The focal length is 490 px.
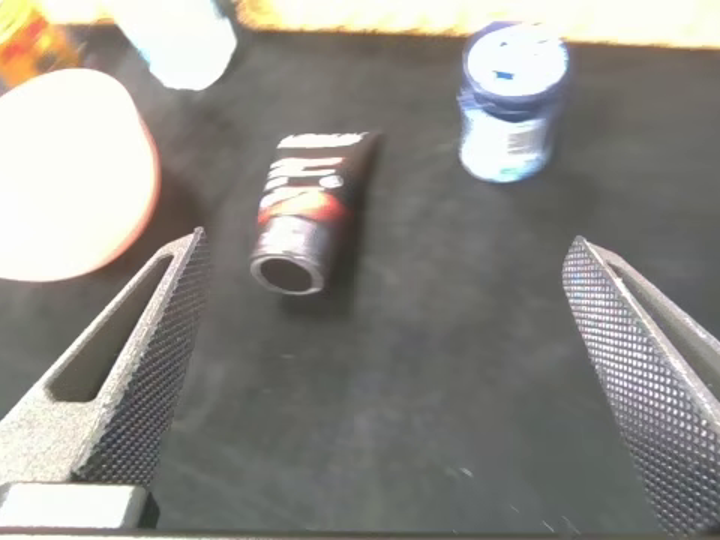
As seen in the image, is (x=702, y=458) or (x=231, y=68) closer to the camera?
(x=702, y=458)

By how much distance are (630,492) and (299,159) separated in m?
0.270

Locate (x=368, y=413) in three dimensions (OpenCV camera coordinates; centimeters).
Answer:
(0.5, 8.3, 28.1)

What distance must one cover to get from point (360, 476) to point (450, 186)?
0.611ft

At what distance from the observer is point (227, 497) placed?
0.280 m

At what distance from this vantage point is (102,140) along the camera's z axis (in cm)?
32.1

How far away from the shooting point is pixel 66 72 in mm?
329

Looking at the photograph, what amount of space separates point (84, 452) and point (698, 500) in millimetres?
97

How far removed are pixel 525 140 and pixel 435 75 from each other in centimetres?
11.5

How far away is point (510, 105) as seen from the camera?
9.72 inches

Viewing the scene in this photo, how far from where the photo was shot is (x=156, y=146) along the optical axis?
15.37 inches

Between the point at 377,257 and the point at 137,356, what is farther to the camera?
the point at 377,257

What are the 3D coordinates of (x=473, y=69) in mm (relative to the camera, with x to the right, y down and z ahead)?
(58, -103, 251)

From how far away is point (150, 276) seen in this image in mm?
107

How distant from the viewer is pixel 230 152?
0.372 m

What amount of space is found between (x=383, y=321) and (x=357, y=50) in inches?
8.69

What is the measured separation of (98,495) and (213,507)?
245 mm

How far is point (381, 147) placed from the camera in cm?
34.3

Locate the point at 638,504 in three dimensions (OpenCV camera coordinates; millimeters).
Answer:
(137, 116, 239)

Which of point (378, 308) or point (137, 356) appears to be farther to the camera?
point (378, 308)

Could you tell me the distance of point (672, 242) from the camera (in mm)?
279

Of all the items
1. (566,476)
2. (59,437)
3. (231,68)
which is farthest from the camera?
(231,68)

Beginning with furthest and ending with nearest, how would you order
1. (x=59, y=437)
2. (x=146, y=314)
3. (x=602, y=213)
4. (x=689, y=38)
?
(x=689, y=38) → (x=602, y=213) → (x=146, y=314) → (x=59, y=437)
